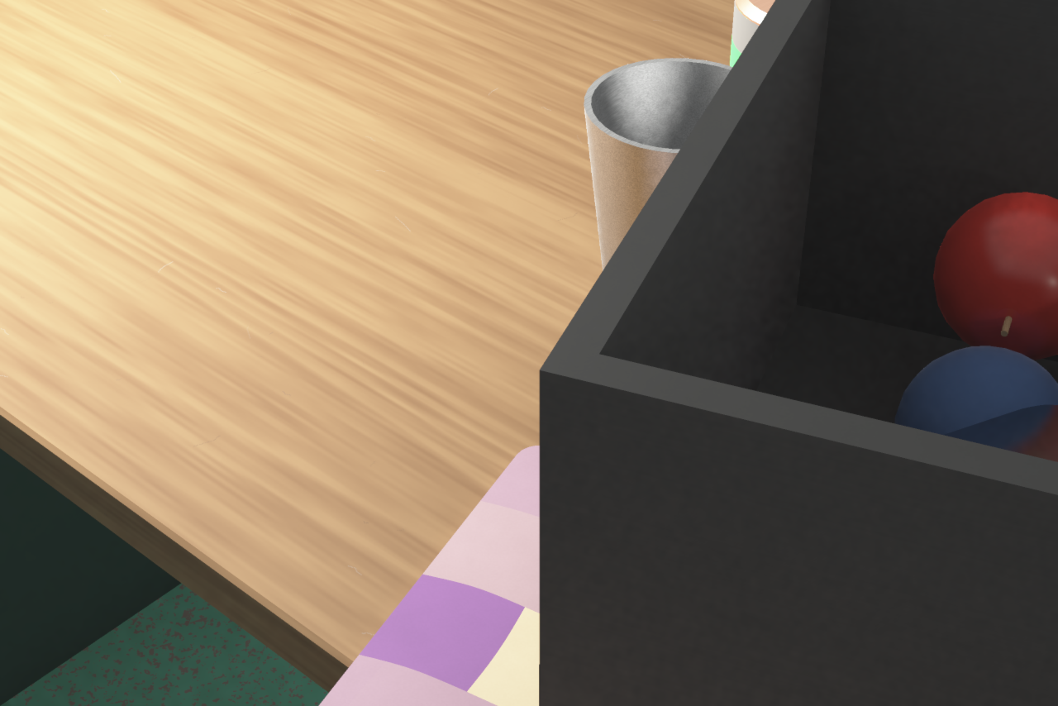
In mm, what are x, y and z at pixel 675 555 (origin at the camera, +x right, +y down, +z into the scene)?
(42, 58, 485)

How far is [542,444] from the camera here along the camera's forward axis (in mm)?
480

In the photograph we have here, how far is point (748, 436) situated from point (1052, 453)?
0.13 metres

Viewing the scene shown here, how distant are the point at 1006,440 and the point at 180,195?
45.7cm

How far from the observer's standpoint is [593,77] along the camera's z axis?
0.96 meters

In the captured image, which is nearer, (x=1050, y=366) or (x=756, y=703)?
(x=756, y=703)

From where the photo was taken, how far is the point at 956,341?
2.465 ft

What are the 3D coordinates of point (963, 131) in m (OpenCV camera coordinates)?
(0.177, -0.090, 0.694)

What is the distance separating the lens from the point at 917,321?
755mm

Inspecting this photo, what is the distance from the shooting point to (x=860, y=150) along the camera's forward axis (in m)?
0.72

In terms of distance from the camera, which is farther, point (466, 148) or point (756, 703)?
point (466, 148)

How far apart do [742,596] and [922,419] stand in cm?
17.6

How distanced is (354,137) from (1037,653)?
1.776 ft

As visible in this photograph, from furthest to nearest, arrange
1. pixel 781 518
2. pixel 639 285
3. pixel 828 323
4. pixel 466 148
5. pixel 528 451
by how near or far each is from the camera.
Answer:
1. pixel 466 148
2. pixel 828 323
3. pixel 528 451
4. pixel 639 285
5. pixel 781 518

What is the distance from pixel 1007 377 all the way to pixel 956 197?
115 millimetres

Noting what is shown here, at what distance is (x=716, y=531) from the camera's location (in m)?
0.47

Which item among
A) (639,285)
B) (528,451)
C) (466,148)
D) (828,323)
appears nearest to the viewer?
(639,285)

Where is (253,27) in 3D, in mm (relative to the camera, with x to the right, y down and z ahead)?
(-163, -192, 1009)

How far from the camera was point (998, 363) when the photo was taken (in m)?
0.63

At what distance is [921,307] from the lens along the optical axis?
0.75 m

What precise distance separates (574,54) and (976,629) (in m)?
0.58

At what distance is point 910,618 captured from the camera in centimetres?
46.6
